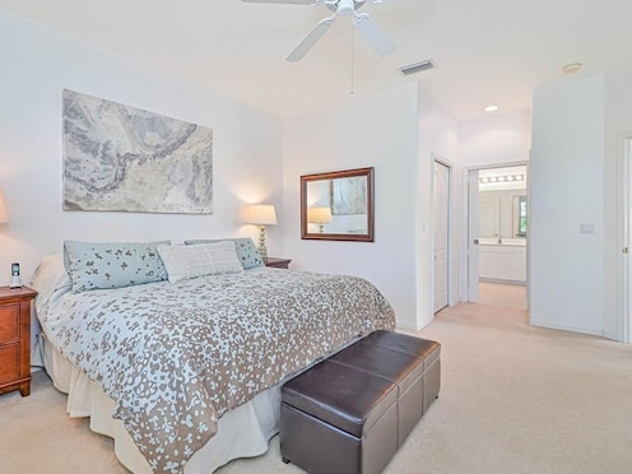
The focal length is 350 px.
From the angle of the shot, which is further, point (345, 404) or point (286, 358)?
point (286, 358)

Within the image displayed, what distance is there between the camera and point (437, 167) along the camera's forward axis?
481 cm

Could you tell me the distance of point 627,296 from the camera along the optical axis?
12.2ft

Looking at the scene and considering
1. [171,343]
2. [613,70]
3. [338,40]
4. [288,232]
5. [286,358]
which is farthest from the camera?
[288,232]

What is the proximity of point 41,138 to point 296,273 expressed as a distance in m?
2.29

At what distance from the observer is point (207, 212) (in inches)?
150

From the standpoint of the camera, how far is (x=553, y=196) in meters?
4.19

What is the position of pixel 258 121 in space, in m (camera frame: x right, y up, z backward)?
(-0.78, 1.50, -4.53)

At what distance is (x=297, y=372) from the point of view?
6.56ft

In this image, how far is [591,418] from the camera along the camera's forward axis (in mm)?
2294

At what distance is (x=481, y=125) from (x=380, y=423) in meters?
4.75

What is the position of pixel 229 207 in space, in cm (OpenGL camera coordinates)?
(-105, 36, -414)

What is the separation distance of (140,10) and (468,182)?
15.4 ft

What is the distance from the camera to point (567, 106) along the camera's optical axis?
4.07m

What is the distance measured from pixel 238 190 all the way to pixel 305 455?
3.19 m

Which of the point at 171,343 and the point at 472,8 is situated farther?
the point at 472,8

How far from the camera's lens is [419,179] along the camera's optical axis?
13.1 ft

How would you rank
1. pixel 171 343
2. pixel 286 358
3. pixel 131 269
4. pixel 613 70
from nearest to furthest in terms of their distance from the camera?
pixel 171 343 → pixel 286 358 → pixel 131 269 → pixel 613 70

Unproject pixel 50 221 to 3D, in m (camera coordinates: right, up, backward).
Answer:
(-2.13, 0.13, -2.61)

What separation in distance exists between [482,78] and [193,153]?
10.2 ft

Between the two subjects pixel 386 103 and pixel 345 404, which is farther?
pixel 386 103

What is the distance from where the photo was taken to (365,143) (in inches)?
169

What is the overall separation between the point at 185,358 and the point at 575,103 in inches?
182
